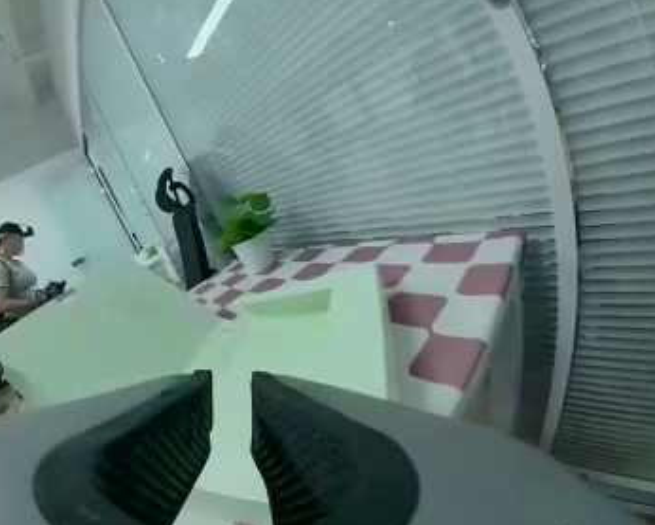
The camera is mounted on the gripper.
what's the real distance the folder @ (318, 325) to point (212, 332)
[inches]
7.5 in
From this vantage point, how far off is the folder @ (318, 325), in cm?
42.8 cm
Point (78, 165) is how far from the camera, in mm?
2724 mm
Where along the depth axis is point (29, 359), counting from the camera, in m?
0.239 m
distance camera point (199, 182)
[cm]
105.6 cm
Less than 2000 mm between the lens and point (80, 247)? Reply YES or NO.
NO
